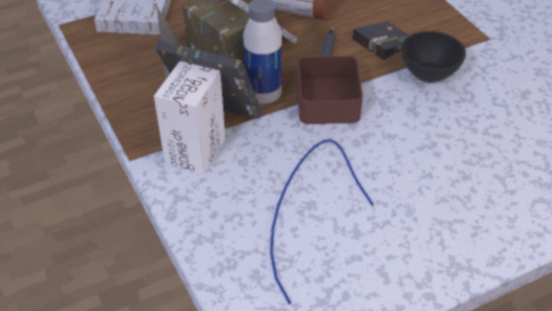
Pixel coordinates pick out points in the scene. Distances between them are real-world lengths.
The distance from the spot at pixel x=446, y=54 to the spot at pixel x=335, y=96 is 0.162 meters.
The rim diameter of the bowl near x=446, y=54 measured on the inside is 0.074 meters.
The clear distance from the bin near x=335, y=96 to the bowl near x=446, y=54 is 0.058 meters.
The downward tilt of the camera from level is 45°.
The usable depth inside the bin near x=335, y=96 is 0.034 meters.
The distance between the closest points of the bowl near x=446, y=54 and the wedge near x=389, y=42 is 0.023 meters.
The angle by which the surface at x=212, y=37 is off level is 90°.
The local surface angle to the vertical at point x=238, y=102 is 25°.
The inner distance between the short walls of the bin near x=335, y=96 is 0.082 meters.
